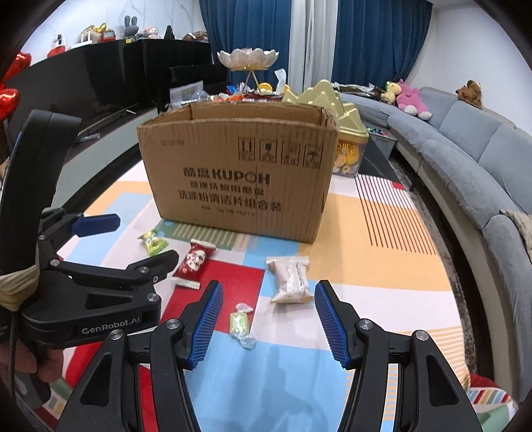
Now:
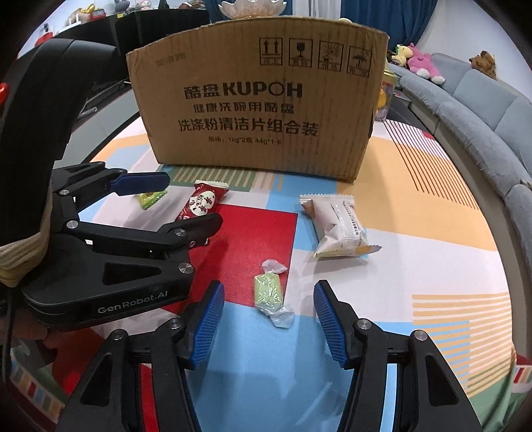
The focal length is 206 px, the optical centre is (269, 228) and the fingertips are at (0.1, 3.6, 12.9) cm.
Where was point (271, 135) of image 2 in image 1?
[248, 209]
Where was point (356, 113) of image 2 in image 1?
[310, 195]
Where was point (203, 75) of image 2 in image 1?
[197, 160]
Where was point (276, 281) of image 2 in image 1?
[245, 318]
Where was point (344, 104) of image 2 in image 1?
[301, 189]
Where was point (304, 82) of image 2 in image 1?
[271, 173]
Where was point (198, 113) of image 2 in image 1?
[194, 188]
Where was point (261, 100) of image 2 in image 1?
[239, 184]
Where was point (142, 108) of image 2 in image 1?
[149, 174]
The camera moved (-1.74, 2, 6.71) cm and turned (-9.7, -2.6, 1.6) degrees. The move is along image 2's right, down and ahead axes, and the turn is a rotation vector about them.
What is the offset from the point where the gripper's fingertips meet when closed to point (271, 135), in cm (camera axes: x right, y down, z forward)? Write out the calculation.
Same point in image 1: (248, 209)
Lens distortion: too large to triangulate
Depth: about 17.0 cm
Right of the camera: about 0.2 cm
Down from the camera: about -8.3 cm
From the fingertips = (right, down, depth) - fingertips = (0.2, -8.3, 17.0) - (0.1, 3.6, 12.9) = (0.1, -11.9, 4.1) cm
Between the fingers? no
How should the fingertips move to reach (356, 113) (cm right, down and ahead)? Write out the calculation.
Same point in image 1: (310, 195)
Lens distortion: too large to triangulate
Depth: about 13.4 cm
Right of the camera: about 6.9 cm
Down from the camera: about -9.2 cm
From the fingertips = (right, down, depth) - fingertips = (6.9, -9.2, 13.4) - (0.1, 3.6, 12.9) = (6.8, -12.8, 0.5) cm
Between the fingers? no
